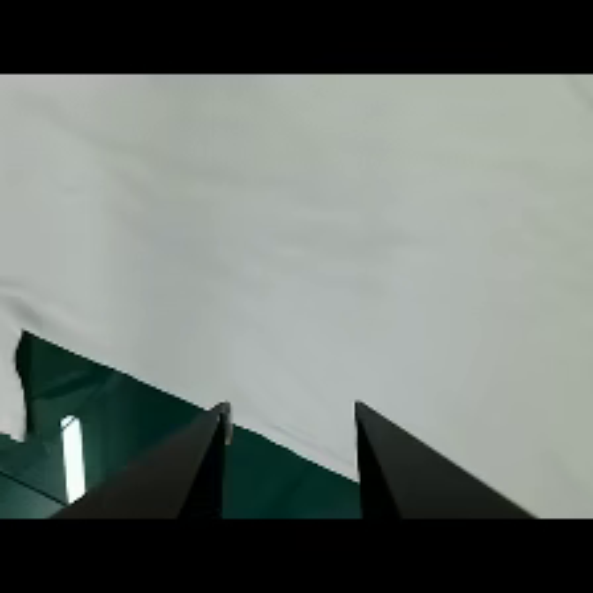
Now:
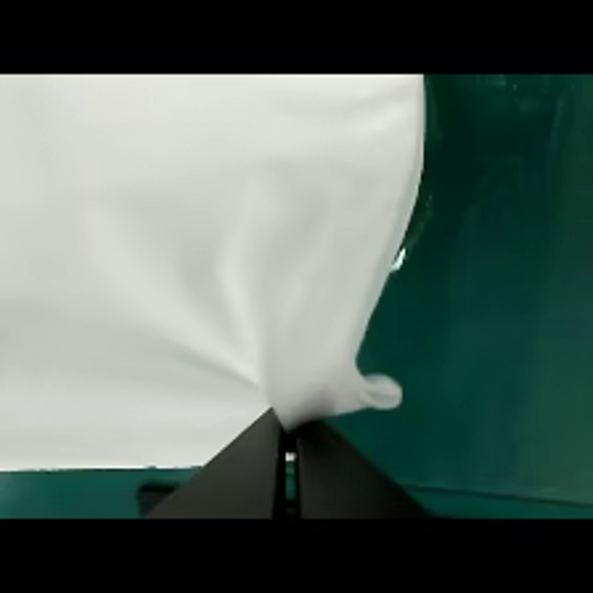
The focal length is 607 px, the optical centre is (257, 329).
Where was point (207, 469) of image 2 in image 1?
on the gripper
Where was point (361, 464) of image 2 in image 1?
on the gripper
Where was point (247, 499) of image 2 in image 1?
on the gripper
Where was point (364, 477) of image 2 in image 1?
on the gripper
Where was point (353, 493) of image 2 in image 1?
on the gripper
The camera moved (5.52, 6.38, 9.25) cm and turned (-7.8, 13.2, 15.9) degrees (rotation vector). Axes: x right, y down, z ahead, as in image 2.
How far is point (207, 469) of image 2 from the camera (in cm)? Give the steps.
Same point in image 1: it moves with the camera, so can't triangulate
Estimated depth ≈ 12.3 cm
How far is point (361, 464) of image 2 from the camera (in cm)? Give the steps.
Same point in image 1: it moves with the camera, so can't triangulate
Estimated depth ≈ 13.2 cm
